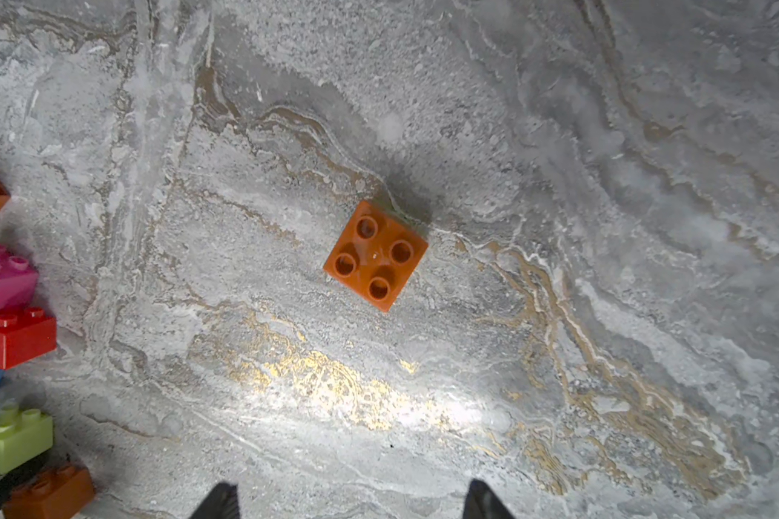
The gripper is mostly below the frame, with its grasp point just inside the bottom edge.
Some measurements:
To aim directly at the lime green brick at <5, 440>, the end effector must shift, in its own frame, down.
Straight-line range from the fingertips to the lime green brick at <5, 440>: 9.5 inches.
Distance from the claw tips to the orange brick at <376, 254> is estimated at 3.5 inches.
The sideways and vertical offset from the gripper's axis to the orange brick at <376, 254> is 0.3 inches right and 0.9 inches up.
